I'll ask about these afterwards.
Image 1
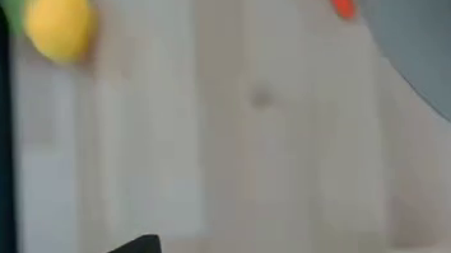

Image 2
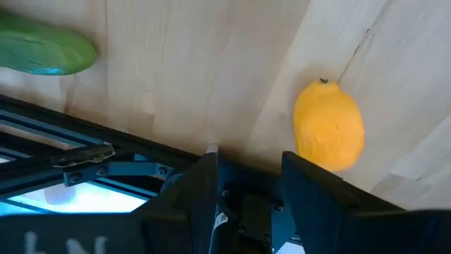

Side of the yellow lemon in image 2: right.
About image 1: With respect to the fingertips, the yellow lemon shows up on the left side of the frame.
